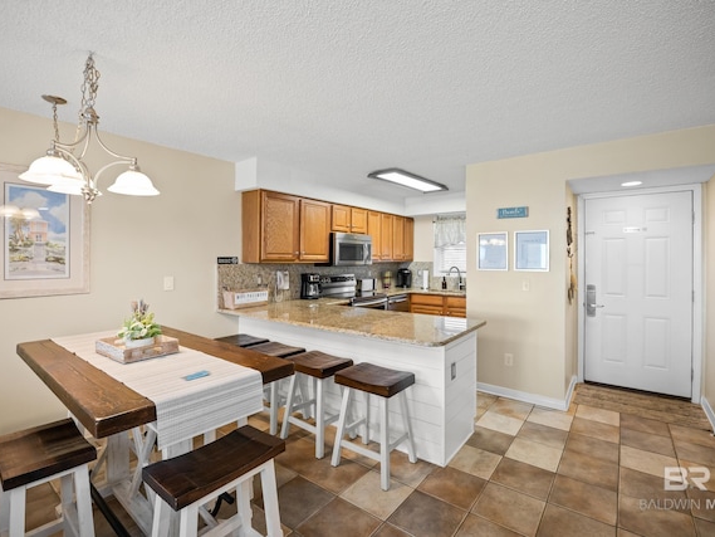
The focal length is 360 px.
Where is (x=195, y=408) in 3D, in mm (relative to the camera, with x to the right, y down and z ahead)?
(-662, 572, 1481)

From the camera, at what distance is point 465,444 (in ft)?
8.70

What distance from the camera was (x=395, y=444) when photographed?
227 cm

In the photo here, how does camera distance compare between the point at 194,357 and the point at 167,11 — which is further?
the point at 194,357

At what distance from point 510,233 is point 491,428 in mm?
1812

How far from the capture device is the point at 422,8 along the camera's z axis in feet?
4.75

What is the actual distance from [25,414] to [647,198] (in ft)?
18.5

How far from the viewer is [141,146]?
3127 mm

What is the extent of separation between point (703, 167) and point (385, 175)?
2.74 m

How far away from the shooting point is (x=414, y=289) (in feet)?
19.5

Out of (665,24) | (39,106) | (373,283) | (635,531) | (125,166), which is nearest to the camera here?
(665,24)

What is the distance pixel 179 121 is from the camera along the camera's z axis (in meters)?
2.69

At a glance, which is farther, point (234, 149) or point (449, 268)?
point (449, 268)

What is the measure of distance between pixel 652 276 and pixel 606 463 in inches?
84.0

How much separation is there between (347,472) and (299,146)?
8.64ft

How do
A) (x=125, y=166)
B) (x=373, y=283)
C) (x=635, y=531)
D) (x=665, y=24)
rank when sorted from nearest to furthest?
(x=665, y=24) → (x=635, y=531) → (x=125, y=166) → (x=373, y=283)

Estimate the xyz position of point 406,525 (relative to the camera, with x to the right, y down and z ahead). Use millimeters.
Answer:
(261, 1348, 1865)

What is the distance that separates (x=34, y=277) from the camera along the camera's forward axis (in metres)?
2.61

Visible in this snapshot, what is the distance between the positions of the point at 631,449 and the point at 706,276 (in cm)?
183

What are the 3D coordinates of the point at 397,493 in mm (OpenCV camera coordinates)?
(243, 1341, 2116)

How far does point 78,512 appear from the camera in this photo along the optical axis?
1.51m

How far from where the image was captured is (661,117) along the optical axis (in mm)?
2449

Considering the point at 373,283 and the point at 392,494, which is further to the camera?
the point at 373,283
